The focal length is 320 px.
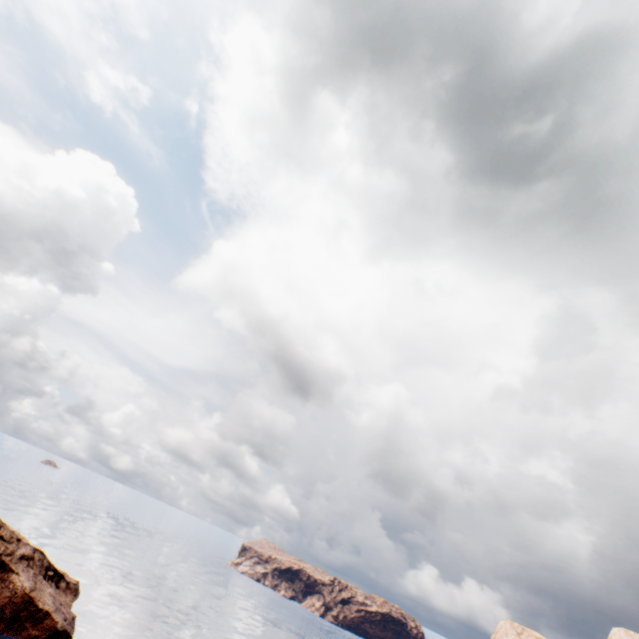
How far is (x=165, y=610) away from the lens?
235 feet

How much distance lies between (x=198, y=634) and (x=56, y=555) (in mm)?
37954

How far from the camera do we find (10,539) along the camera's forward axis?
47.9 metres

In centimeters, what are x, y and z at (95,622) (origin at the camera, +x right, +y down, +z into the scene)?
(-3771, 5098, 5375)

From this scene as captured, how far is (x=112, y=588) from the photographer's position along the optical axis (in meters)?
70.3

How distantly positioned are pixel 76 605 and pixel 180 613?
88.8 feet

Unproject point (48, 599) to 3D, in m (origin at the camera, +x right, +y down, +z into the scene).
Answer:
(-39.51, 40.81, 46.56)

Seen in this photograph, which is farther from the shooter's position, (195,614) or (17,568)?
(195,614)

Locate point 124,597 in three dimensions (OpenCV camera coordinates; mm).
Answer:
(-41887, 59671, 68562)

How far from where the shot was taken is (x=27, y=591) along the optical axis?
146 feet

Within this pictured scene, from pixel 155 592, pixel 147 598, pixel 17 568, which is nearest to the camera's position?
pixel 17 568

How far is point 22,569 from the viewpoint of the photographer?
4631 cm

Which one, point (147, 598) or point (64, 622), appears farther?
point (147, 598)

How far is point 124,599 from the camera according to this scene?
222ft

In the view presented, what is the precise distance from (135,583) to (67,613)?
35.8m

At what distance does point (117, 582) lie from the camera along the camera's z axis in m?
74.8

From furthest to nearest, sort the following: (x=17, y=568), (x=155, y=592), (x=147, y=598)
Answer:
(x=155, y=592) → (x=147, y=598) → (x=17, y=568)

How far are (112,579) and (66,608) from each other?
29784mm

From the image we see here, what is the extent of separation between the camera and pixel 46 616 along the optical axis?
44.4m

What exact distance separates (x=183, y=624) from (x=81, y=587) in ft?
73.5

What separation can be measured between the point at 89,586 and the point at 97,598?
18.0 feet

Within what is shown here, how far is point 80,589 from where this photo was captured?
207ft
